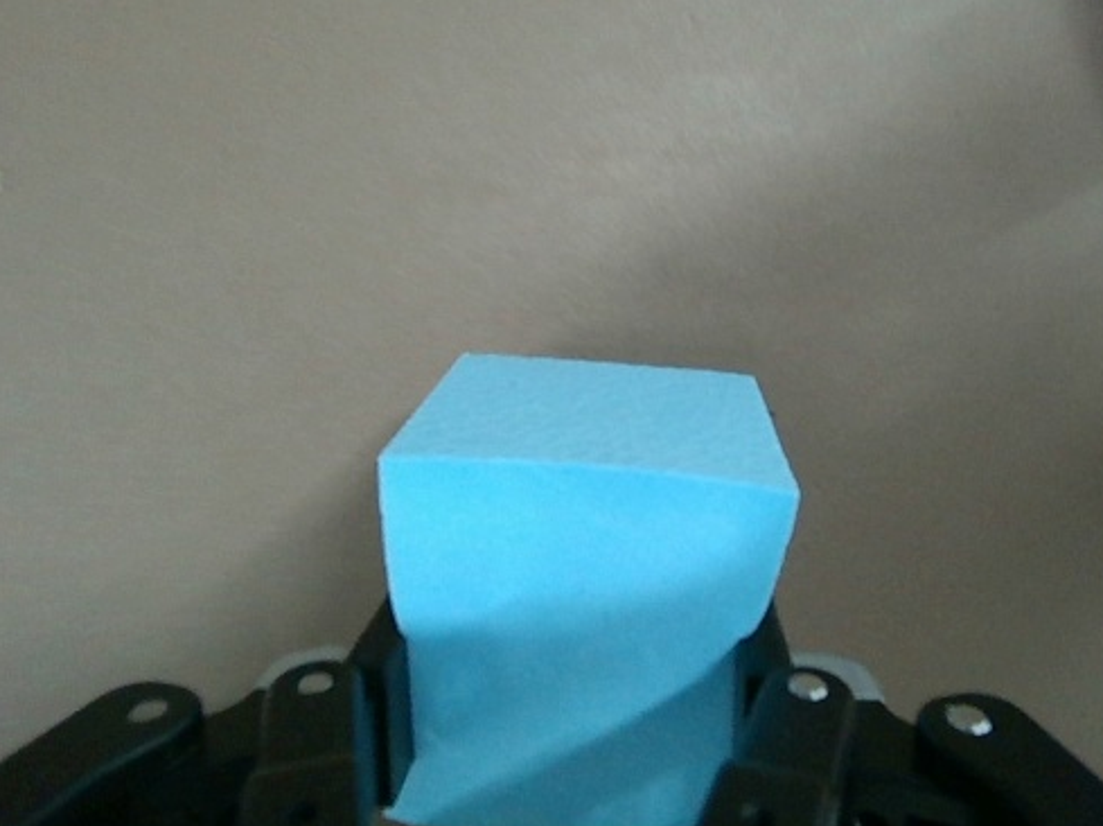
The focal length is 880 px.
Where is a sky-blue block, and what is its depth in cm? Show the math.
Position in the image: (589, 517)
Endpoints: (391, 587), (763, 612)
Span in pixels = √((763 - 391)² + (612 - 587)²) = 373 px
Physical span ≈ 5.4 cm
Depth = focal length · physical span / span in pixels = 880 · 5.4 / 373 = 12.7 cm
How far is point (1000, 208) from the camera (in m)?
0.258
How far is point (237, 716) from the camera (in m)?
0.116
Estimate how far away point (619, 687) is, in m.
0.131
